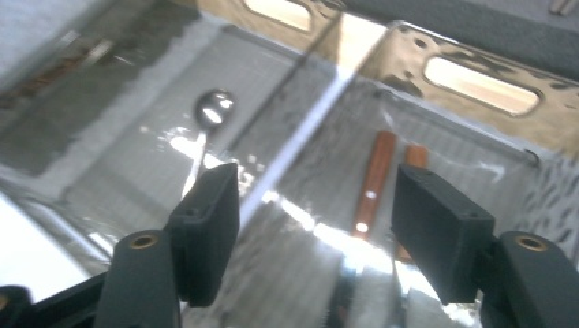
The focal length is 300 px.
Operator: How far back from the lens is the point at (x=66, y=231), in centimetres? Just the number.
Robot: 25.7
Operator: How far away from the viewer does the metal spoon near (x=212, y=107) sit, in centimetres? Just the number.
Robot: 29.9
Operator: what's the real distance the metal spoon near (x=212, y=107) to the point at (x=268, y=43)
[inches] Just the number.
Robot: 3.9
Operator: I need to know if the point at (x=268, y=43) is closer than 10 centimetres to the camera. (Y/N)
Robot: N
